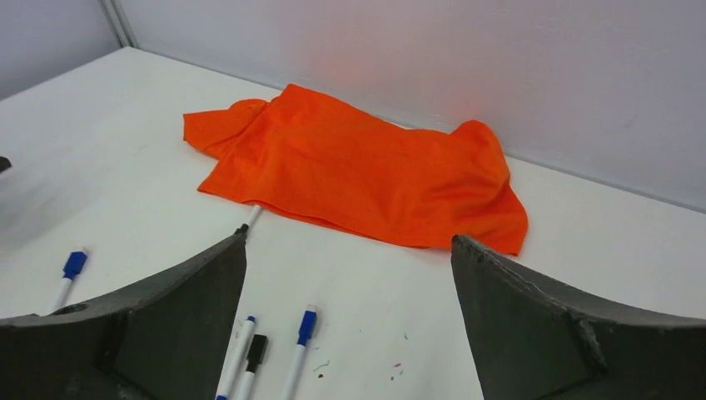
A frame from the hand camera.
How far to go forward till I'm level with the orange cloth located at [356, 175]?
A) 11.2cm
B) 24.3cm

B) 24.3cm

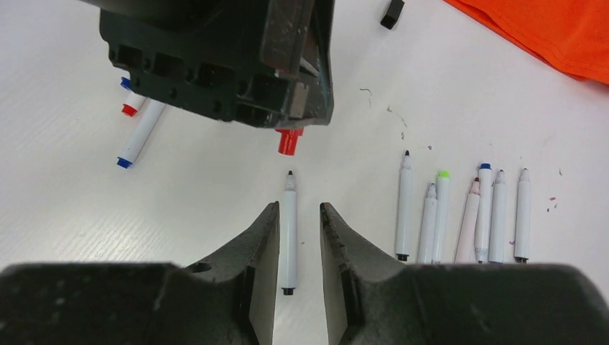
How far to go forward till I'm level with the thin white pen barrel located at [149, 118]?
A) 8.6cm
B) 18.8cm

A) 8.6cm

